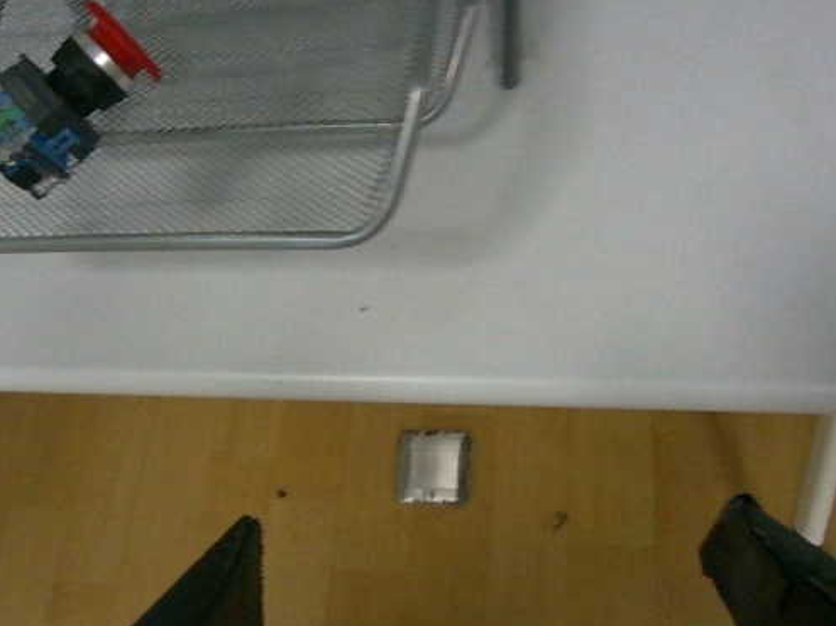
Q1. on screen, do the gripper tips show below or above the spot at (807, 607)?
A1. Above.

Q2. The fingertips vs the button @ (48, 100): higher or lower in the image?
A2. Lower.

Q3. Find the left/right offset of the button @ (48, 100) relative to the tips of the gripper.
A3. 0.156 meters to the left.

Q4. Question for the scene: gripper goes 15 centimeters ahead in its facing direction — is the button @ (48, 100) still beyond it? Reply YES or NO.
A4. YES

